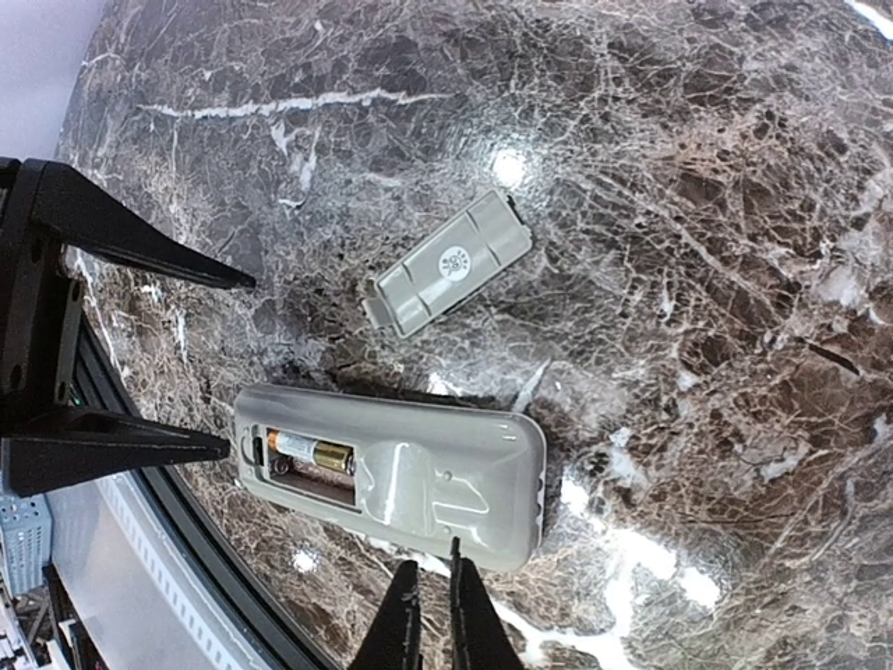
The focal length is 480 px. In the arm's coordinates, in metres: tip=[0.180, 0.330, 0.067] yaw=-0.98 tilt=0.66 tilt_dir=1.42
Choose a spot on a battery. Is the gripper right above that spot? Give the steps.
Battery: pixel (332, 457)
Where the gripper would land: (503, 520)
Offset right in the picture ≈ -0.062 m
Offset up in the picture ≈ 0.010 m
Picture right, in the arm's axes = (cos(yaw), sin(yaw)) = (cos(-0.98), sin(-0.98)) = (0.557, -0.830)
Picture up, in the arm's axes = (-sin(yaw), cos(yaw)) = (0.830, 0.557)
Move = offset right * picture right + offset up * picture up = -0.062 * (0.557, -0.830) + 0.010 * (0.830, 0.557) = (-0.026, 0.057) m
Target = tip + move = (0.180, 0.330) + (-0.026, 0.057) = (0.154, 0.387) m
Length of the move = sqrt((-0.026)^2 + 0.057^2) = 0.063 m
Lined up (within 0.02 m)? 0.063 >= 0.02, so no
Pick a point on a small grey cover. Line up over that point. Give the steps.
Small grey cover: pixel (484, 237)
Where the gripper would land: (503, 520)
Offset right in the picture ≈ -0.013 m
Offset up in the picture ≈ 0.081 m
Picture right, in the arm's axes = (cos(yaw), sin(yaw)) = (cos(-0.98), sin(-0.98)) = (0.557, -0.830)
Picture up, in the arm's axes = (-sin(yaw), cos(yaw)) = (0.830, 0.557)
Move = offset right * picture right + offset up * picture up = -0.013 * (0.557, -0.830) + 0.081 * (0.830, 0.557) = (0.060, 0.056) m
Target = tip + move = (0.180, 0.330) + (0.060, 0.056) = (0.240, 0.386) m
Length of the move = sqrt(0.060^2 + 0.056^2) = 0.082 m
Lined up before the move (within 0.02 m)? 0.082 >= 0.02, so no
